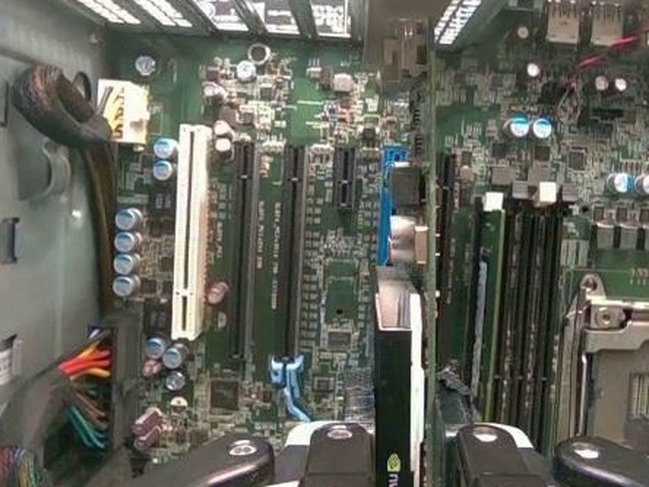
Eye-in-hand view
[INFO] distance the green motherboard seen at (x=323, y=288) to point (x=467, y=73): 10.9cm.
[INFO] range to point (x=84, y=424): 22.0cm.
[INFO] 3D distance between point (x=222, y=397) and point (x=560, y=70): 19.9cm.
